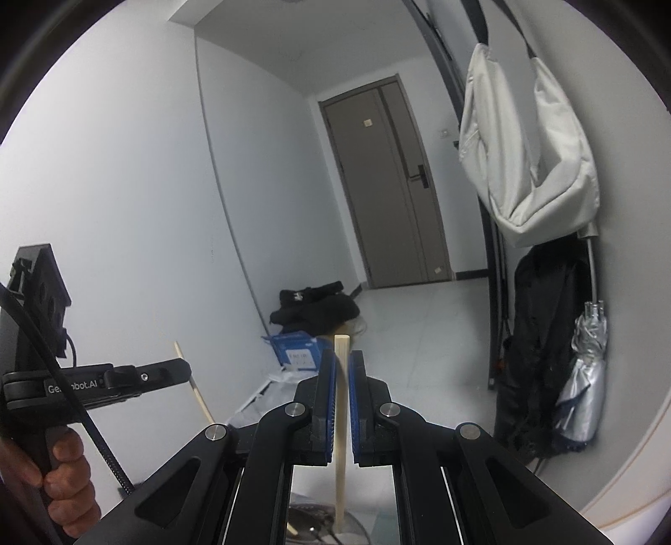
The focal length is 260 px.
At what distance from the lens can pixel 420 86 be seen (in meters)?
1.693

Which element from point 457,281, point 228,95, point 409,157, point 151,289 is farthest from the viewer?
point 457,281

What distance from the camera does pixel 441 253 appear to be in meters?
2.264

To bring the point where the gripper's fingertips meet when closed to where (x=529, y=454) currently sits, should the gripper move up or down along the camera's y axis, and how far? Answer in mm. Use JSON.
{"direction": "down", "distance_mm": 238}

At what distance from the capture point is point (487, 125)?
0.842ft

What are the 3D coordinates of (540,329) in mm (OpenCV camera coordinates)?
(268, 53, 273)

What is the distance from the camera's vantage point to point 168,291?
896 mm

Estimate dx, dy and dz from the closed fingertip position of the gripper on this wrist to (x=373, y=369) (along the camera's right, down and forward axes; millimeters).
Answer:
(167, 400, 1247)

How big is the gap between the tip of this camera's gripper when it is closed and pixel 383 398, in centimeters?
4.3

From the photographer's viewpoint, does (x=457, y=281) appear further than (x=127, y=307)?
Yes

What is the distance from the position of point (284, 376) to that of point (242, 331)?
32.2 cm

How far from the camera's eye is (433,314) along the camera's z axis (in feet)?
5.850

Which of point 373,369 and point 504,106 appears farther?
point 373,369

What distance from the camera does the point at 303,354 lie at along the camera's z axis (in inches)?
54.06

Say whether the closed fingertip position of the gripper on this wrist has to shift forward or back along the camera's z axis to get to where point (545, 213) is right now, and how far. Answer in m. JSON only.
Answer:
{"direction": "forward", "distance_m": 0.090}

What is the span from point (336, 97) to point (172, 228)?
2.076 meters

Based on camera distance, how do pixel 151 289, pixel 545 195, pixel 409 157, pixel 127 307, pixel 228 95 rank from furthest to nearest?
pixel 409 157 > pixel 228 95 > pixel 151 289 > pixel 127 307 > pixel 545 195

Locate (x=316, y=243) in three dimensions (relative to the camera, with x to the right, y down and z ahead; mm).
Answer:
(-208, -362, 2006)

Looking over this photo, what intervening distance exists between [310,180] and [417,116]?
111.8 cm

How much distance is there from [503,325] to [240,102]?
1.999 meters

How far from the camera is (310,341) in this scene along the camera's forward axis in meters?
1.317

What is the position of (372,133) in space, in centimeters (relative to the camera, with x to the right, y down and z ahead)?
(26.9, -144.5, 206.8)

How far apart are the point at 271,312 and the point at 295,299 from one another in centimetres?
20.6

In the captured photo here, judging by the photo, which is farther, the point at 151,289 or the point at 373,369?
the point at 373,369

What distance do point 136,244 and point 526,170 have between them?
117.8 cm

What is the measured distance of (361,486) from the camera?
2.303ft

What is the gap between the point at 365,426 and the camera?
75mm
